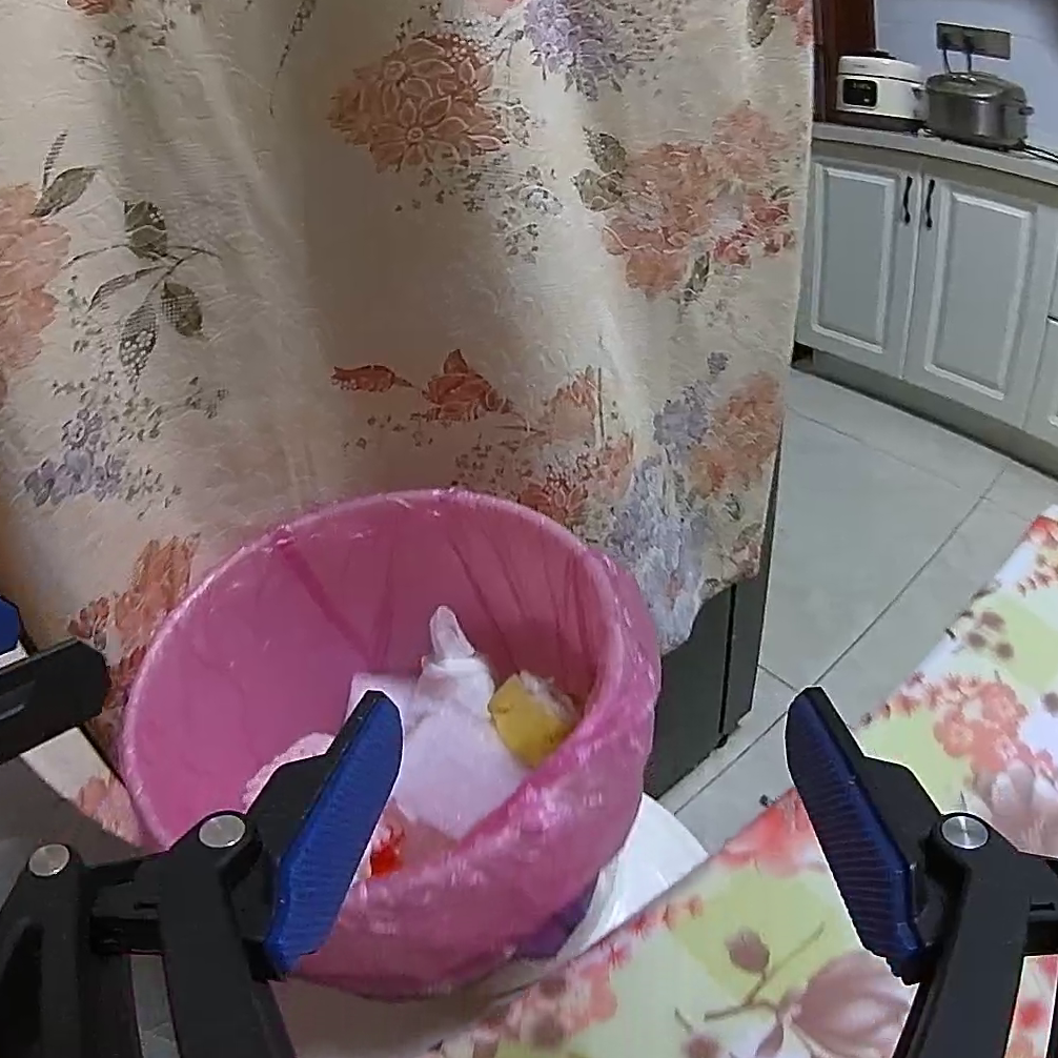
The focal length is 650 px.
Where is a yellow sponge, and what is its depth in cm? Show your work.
Pixel: (534, 715)
Endpoints: (504, 742), (556, 690)
Size in the image = √((556 − 504)² + (742 − 690)²) = 74 px
True size ≈ 3.5 cm
Depth = focal length × true size ÷ size in the image = 650 × 3.5 ÷ 74 = 30.7 cm
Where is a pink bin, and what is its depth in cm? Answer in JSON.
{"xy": [253, 663], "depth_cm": 33.5}
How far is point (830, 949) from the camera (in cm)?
20.8
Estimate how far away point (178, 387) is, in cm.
26.7
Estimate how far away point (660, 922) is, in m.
0.23
